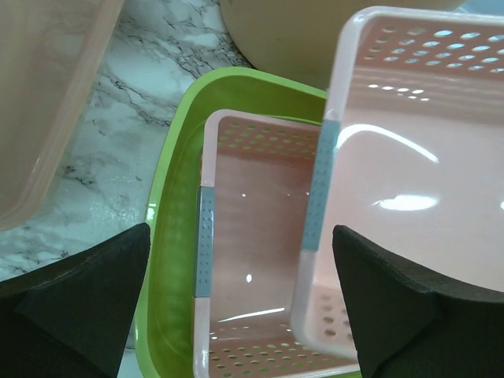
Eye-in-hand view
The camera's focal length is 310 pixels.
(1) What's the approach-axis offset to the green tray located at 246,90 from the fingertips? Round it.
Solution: 7in
